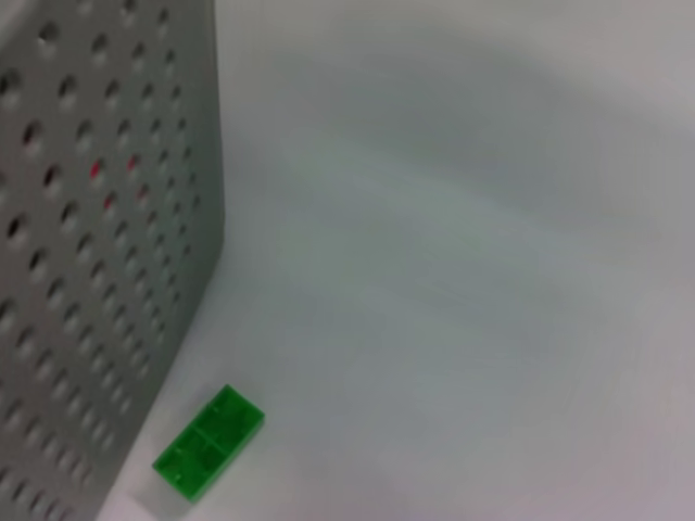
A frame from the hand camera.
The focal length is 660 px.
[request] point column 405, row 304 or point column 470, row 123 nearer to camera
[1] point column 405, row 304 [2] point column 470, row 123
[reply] [1]
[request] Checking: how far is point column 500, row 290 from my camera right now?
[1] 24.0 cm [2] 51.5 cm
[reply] [1]
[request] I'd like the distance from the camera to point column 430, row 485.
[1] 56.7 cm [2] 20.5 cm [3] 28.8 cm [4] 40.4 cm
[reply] [2]
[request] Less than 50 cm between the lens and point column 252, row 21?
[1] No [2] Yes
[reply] [2]
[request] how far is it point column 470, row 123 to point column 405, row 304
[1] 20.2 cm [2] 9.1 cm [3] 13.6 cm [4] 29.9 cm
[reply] [2]
